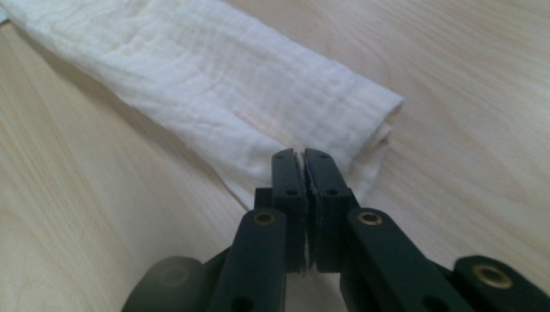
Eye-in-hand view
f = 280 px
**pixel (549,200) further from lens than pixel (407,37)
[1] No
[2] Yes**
[1]

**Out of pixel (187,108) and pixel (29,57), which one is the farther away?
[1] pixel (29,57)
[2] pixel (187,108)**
[1]

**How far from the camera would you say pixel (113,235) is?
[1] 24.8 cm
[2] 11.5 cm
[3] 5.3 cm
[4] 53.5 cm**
[2]

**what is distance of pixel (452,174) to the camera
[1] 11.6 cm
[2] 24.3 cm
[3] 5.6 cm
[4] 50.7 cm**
[1]

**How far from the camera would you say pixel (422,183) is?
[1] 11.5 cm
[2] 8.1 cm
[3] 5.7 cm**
[1]

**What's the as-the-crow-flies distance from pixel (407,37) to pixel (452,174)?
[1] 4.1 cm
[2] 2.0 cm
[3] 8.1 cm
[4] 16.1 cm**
[3]

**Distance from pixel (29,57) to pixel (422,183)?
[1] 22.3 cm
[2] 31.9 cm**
[1]

